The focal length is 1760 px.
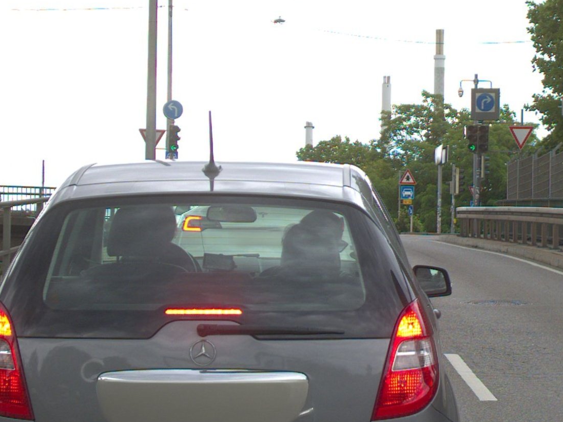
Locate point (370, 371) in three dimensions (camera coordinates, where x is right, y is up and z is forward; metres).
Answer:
(0.29, -0.52, 5.76)

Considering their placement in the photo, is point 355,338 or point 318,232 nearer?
point 355,338

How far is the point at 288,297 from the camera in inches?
245

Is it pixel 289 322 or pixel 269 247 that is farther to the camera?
pixel 289 322

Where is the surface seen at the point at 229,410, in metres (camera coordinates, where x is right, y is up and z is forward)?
(-0.17, -0.65, 5.74)

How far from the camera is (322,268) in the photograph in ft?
22.3

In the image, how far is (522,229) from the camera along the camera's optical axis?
133ft

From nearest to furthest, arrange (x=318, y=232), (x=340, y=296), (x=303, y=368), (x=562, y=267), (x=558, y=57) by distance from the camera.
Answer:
(x=303, y=368)
(x=340, y=296)
(x=318, y=232)
(x=562, y=267)
(x=558, y=57)

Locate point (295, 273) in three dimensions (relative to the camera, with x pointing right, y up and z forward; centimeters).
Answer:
(5, -21, 583)

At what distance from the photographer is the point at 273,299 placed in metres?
5.99

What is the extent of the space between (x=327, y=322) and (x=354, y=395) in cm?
53

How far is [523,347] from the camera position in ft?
51.5

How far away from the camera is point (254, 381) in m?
5.73

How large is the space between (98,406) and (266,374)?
1.82ft

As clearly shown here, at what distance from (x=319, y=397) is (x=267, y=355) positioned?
218mm

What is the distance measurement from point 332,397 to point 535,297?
16.2 meters

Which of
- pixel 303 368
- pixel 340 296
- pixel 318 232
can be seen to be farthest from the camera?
pixel 318 232

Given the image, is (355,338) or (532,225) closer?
(355,338)

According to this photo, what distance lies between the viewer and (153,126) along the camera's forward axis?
53.9 metres

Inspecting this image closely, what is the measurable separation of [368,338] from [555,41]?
123 ft

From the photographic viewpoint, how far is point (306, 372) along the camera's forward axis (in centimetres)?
574

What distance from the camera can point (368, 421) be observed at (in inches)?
226

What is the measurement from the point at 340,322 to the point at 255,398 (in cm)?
53
